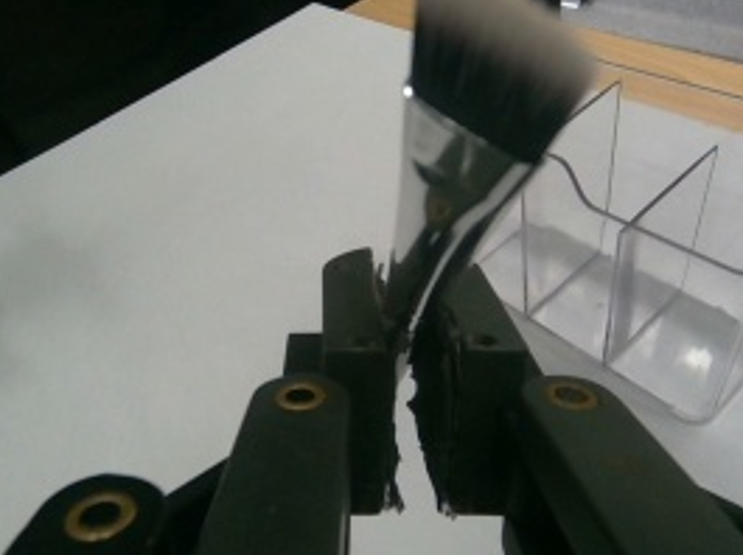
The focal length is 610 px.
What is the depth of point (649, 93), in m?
0.23
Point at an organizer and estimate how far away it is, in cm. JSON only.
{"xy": [651, 250], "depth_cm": 19.6}
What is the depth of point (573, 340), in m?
0.27
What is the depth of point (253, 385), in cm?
29.9
